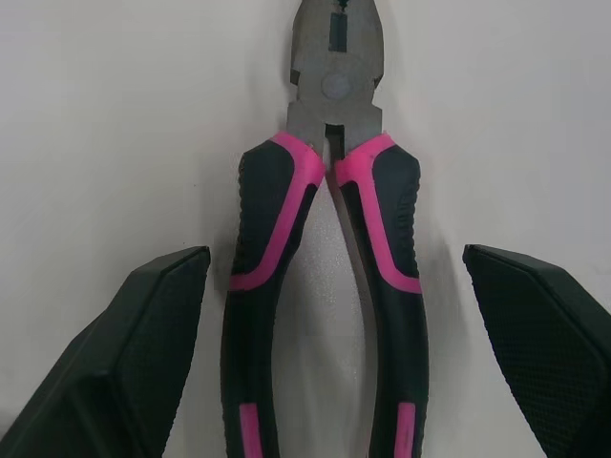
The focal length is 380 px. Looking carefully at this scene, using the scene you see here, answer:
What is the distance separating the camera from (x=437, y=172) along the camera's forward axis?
0.375 feet

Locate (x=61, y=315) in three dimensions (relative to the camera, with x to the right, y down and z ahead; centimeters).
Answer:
(-6.6, 2.4, 10.0)

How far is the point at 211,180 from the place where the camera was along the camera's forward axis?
0.108 m

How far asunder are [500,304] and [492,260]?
1.0 cm

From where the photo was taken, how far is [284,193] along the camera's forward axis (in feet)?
0.316

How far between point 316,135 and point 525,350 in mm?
69

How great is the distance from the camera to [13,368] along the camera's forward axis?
98 mm

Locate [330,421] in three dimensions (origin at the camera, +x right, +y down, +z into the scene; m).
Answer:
(0.006, 0.054, 0.103)

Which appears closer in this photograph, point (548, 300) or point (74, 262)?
point (548, 300)

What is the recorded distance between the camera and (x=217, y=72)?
0.112 metres

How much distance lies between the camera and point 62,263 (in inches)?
4.02

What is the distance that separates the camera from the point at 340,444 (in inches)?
4.05

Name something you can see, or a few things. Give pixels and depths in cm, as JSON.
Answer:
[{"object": "pink-and-black pliers", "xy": [383, 229], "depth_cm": 9.9}]

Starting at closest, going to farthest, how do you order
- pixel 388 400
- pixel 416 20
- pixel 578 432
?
1. pixel 578 432
2. pixel 388 400
3. pixel 416 20

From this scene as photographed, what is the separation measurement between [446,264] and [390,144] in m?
0.039

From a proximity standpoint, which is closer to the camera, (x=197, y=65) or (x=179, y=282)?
(x=179, y=282)

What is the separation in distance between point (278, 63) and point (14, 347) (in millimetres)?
108

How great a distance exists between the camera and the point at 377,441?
0.092m
